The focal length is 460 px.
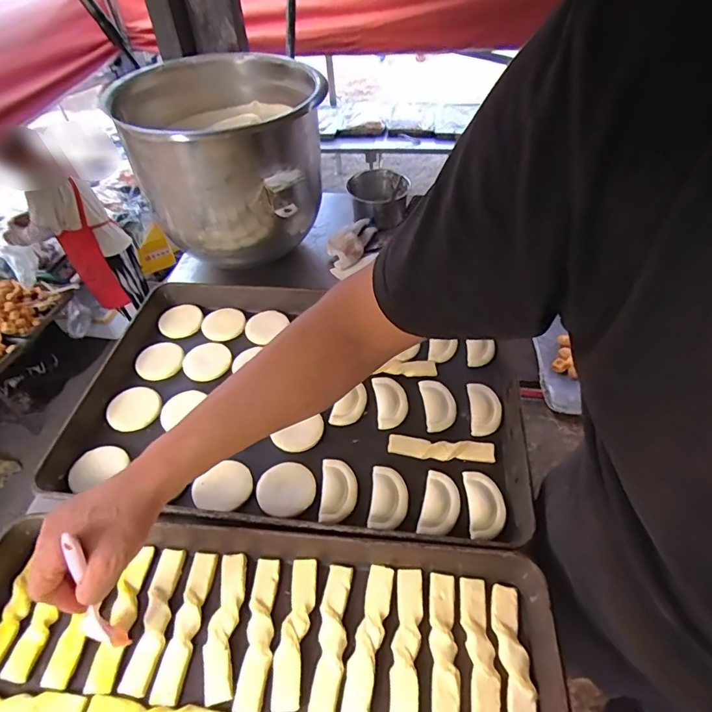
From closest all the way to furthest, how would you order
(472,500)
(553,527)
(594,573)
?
(594,573)
(553,527)
(472,500)

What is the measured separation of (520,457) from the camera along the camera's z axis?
0.570 meters

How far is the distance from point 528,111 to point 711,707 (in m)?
0.388

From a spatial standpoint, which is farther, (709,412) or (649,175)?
(709,412)

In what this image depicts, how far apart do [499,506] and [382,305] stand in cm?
32.5

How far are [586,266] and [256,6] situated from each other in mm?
1429

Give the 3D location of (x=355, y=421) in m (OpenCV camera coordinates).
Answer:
(-0.001, 0.091, 0.648)

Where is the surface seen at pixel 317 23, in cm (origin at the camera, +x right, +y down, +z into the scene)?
(-10.3, -88.4, 123.6)

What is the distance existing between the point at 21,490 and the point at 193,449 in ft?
7.080

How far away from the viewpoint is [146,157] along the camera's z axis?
0.654 m

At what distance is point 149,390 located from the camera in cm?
68.0

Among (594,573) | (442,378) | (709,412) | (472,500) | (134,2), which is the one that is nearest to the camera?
(709,412)

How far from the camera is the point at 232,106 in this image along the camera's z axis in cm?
85.6

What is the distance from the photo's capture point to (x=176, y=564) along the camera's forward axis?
52.0 centimetres

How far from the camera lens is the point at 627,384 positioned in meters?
0.249

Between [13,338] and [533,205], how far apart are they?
2.219 meters

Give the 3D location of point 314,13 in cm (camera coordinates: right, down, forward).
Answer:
(-10.9, -90.2, 122.3)

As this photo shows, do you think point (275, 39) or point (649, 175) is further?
point (275, 39)

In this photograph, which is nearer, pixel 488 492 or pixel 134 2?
pixel 488 492

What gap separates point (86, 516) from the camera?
0.370 meters

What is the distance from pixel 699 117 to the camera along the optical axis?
0.571 ft

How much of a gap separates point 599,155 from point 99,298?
2.405 m

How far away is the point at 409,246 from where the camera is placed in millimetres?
328
